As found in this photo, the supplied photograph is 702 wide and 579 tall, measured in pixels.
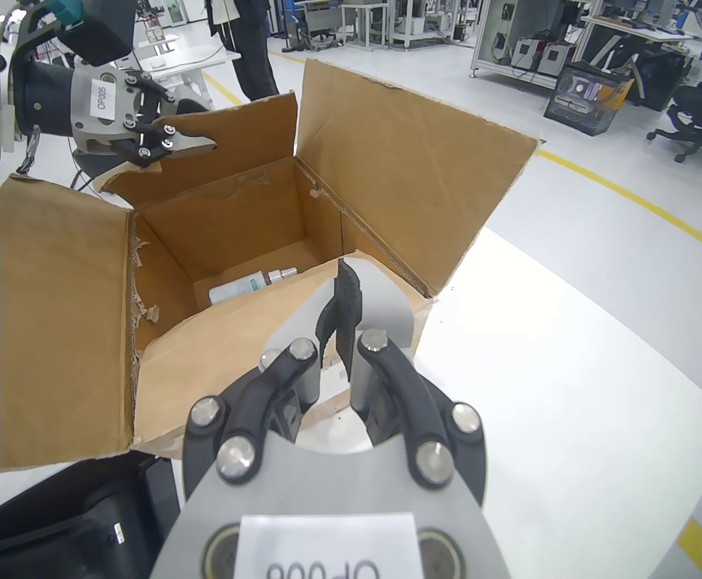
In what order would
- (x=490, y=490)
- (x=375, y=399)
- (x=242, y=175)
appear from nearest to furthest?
(x=375, y=399), (x=490, y=490), (x=242, y=175)

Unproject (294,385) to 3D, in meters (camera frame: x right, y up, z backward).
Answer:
(-0.012, -0.029, -0.076)

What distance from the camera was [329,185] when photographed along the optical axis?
31.5cm

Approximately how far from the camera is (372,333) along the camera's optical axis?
85 millimetres

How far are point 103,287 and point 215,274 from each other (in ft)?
0.75

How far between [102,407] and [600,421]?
0.47 meters

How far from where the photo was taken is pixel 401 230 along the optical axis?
22.9 centimetres

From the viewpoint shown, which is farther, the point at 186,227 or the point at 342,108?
the point at 186,227

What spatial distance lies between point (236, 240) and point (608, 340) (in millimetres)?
557

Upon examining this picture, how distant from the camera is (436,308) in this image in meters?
0.38

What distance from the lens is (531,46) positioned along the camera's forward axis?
217.6 cm

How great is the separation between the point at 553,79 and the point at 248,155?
3.19 m

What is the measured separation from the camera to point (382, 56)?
139.51 inches

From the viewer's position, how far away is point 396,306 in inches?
3.76

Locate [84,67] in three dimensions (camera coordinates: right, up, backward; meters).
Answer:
(-0.208, 0.179, -0.197)

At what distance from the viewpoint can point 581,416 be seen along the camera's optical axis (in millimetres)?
276

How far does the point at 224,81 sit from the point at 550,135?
3.78 meters

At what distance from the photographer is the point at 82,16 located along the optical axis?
0.423 ft

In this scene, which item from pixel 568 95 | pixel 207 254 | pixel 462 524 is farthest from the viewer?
pixel 568 95

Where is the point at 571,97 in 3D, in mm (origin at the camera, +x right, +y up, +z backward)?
(1851, 1452, -1838)

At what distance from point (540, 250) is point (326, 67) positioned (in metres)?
1.36

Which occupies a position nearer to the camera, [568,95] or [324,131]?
[324,131]

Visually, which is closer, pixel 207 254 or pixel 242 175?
pixel 242 175
